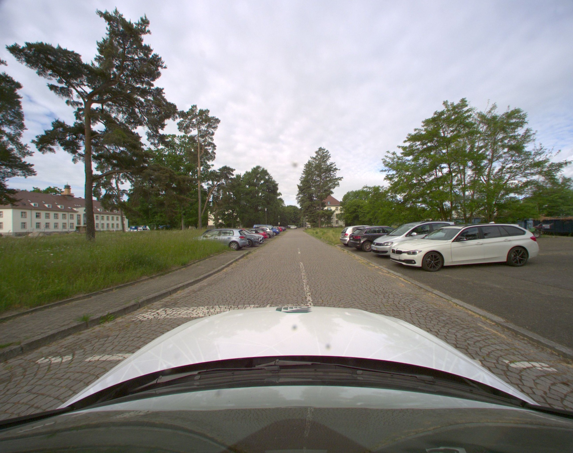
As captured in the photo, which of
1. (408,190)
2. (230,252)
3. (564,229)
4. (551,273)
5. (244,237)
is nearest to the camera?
(551,273)

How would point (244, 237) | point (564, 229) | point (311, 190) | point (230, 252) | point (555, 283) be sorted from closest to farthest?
1. point (555, 283)
2. point (230, 252)
3. point (244, 237)
4. point (564, 229)
5. point (311, 190)

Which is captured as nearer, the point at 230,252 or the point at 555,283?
the point at 555,283

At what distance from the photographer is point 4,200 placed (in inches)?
1421

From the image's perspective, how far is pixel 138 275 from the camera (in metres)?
6.15

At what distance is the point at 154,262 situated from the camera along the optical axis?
706 cm

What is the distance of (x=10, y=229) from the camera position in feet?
241

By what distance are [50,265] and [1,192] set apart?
5135 cm

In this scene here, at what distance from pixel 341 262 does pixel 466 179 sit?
605 inches

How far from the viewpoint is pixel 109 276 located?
565 cm

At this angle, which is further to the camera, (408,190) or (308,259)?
(408,190)

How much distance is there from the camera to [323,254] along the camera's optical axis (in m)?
11.9

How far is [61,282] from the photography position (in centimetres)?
477

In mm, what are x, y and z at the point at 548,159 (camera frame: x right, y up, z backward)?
(19181, 4823, -15966)

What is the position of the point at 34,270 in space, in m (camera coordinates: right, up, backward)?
(-5.81, -1.01, -4.86)

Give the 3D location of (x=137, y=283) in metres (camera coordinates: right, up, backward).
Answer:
(-4.24, -1.57, -5.93)

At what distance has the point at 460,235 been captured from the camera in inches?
276

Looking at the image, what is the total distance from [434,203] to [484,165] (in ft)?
23.4

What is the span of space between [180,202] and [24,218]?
349 ft

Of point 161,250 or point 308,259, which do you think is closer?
point 161,250

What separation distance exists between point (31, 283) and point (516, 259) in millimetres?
12930

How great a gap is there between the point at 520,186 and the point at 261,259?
1895cm

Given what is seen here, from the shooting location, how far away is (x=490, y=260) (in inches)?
278
